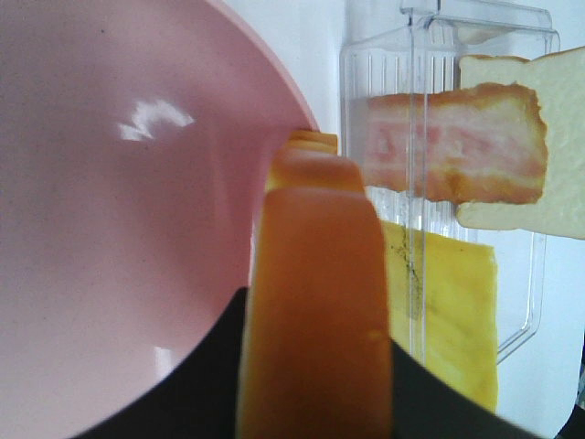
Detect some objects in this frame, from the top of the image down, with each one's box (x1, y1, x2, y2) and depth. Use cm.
pink plate: [0, 0, 315, 439]; 15.5 cm
clear plastic container: [340, 0, 559, 363]; 18.6 cm
white bread slice: [457, 48, 585, 239]; 24.4 cm
bacon slice: [363, 83, 548, 204]; 16.5 cm
yellow cheese slice: [383, 221, 498, 411]; 18.7 cm

